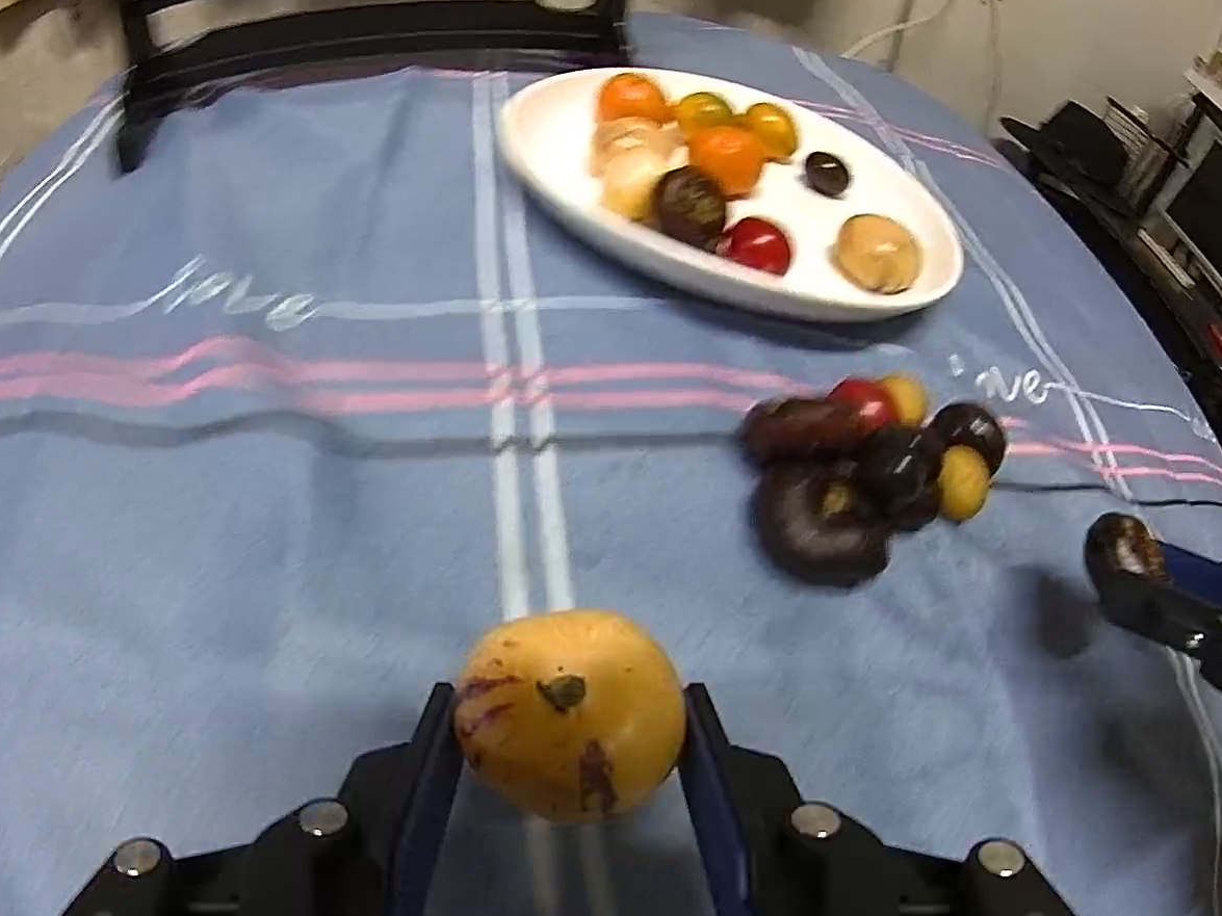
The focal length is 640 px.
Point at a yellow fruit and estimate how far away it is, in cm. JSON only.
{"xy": [570, 713], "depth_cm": 9.8}
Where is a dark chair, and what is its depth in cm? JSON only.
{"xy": [369, 35], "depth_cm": 32.9}
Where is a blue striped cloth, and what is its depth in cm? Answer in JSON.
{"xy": [256, 521], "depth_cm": 18.1}
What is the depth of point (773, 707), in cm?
17.9
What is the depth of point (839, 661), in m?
0.188
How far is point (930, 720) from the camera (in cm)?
17.9
